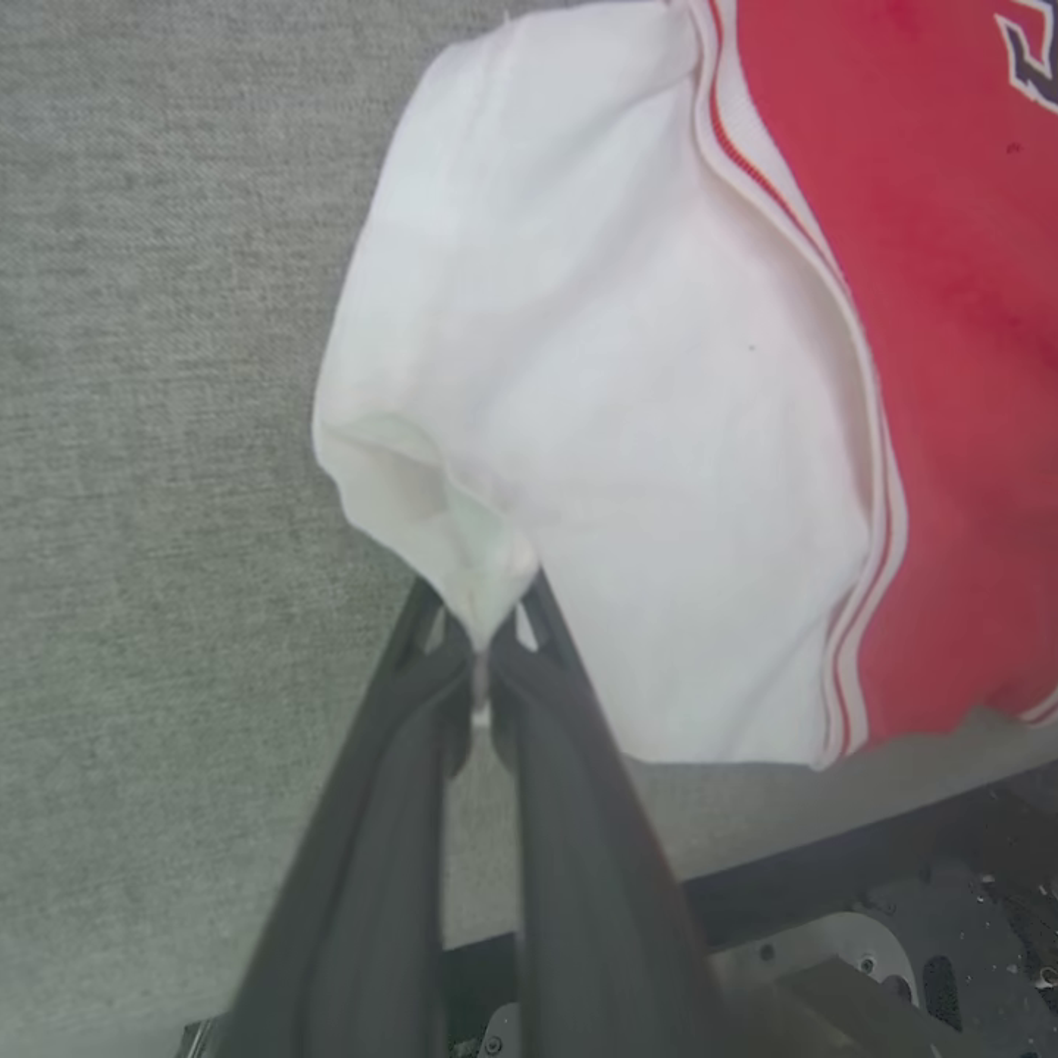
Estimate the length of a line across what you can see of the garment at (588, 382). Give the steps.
Actual size: about 10.9 cm
Edges: (319, 382), (860, 382)
Size in the image = 860 - 319 = 541 px
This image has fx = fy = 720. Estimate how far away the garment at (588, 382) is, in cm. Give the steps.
Distance from the camera = focal length * actual size / size in the image = 720 * 10.9 / 541 = 14.5 cm
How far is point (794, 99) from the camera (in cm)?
14.5
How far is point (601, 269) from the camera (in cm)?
13.7
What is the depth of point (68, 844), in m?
0.121
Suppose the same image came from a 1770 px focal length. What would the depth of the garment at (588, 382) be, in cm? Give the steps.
Distance from the camera = focal length * actual size / size in the image = 1770 * 10.9 / 541 = 35.7 cm
